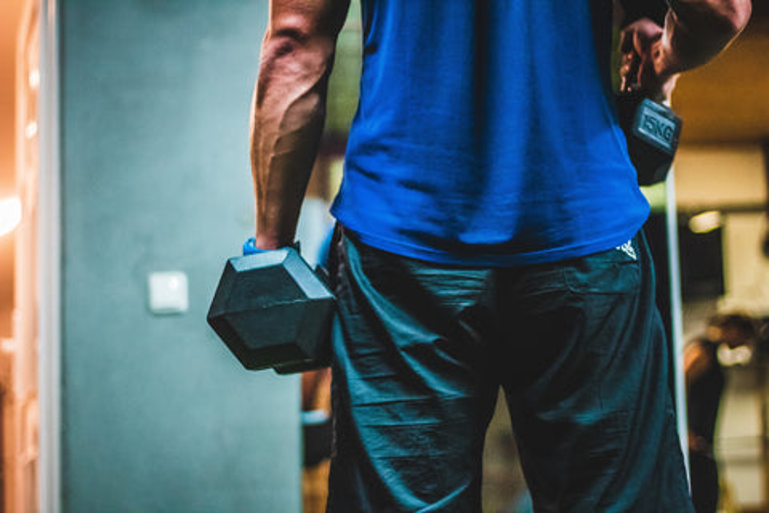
Estimate the distance that separates the spot at pixel column 293, row 151 and the black dumbbell located at column 274, row 311. Give it in m. Reply in plain English. Answer: Best guess: 0.180 meters.
What is the distance between the camera and the spot at pixel column 375, row 121? Give it in m. Reply in plain English. Answer: 1.178 meters.
What's the spatial distance between the spot at pixel column 375, row 121 and the spot at pixel column 407, row 169? Give it in m. Reply in plain English. Answer: roughly 0.069 meters
Can you tell how far the black dumbbell located at column 274, row 311 is from the camera? Give it in m. Reply in plain English. Answer: It's about 1.190 meters away.
What's the range from the camera to the spot at pixel column 293, row 151? Give it in m. Reply in plain English. Answer: About 1.213 meters from the camera.
The spot at pixel column 409, row 60 is how far from the camera? Give it in m. Reply in plain English. Answer: I'd estimate 1.160 meters.
For this image, determine the depth of the spot at pixel column 407, row 169. Give it in m. Reply in plain English. Answer: Its depth is about 1.152 meters.
